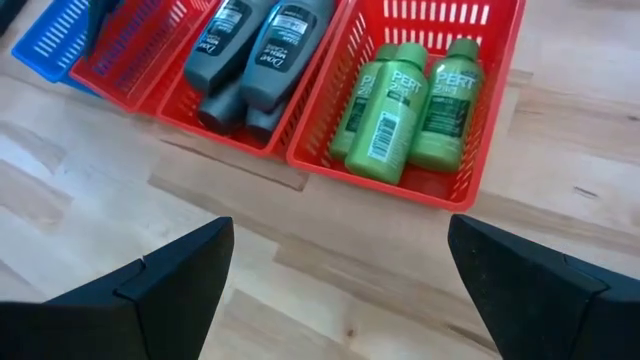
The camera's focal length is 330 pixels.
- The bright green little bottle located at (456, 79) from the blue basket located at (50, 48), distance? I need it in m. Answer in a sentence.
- A straight line from the bright green little bottle located at (456, 79) to the blue basket located at (50, 48) would be 0.438 m long.
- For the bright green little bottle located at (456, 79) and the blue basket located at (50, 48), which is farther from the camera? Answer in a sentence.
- Comparing the blue basket located at (50, 48) and the bright green little bottle located at (456, 79), the more distant object is the blue basket.
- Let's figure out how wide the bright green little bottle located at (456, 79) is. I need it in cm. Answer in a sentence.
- The bright green little bottle located at (456, 79) measures 3.2 cm across.
